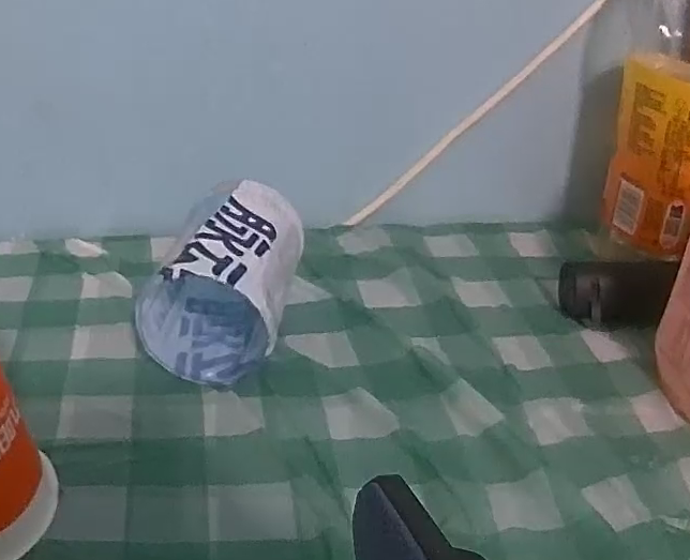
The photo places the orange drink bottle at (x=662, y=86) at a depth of 38.4 centimetres.
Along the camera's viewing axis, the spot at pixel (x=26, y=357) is 32.6 centimetres out.
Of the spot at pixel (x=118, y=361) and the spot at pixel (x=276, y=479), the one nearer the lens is the spot at pixel (x=276, y=479).
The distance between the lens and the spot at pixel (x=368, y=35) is 41.3 centimetres.
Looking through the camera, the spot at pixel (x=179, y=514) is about 25.5 centimetres away.
